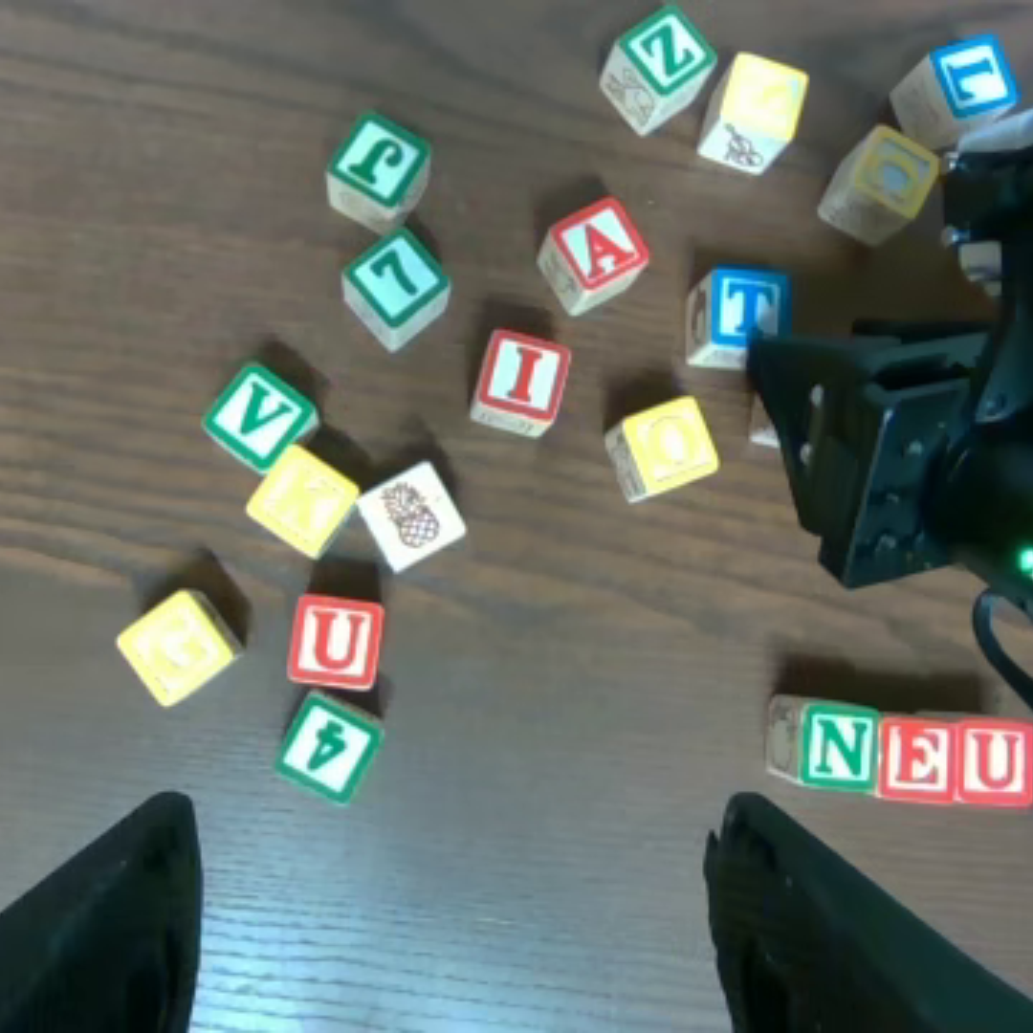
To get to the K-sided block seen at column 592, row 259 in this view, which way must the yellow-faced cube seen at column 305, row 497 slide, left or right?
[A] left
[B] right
B

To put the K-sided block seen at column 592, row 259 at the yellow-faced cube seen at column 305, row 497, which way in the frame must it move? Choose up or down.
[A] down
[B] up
A

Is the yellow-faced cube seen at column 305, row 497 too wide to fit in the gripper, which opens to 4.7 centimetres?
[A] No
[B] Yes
A

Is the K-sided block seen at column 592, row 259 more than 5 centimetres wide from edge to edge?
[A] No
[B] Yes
A

